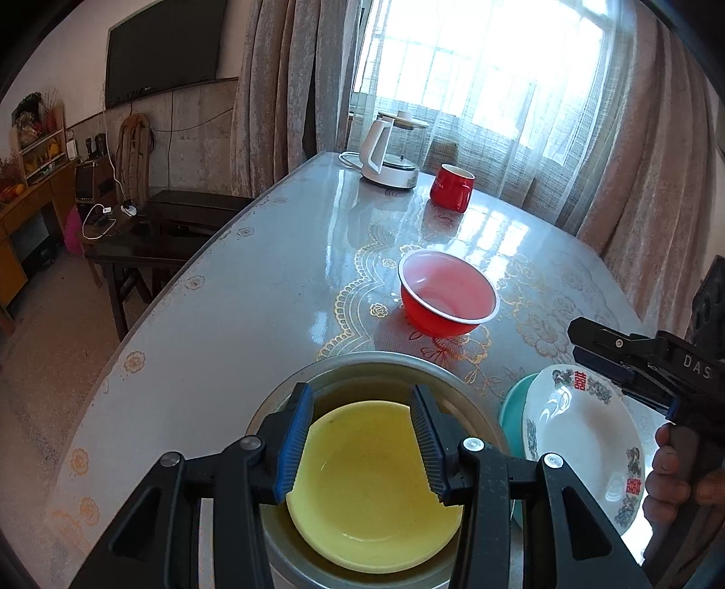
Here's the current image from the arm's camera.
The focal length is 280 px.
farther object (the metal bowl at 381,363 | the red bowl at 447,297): the red bowl
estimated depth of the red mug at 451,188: 519 millimeters
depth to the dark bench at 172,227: 1049 millimeters
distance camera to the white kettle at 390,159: 561 millimeters
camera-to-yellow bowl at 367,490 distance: 173 millimeters
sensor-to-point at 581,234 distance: 817 millimeters
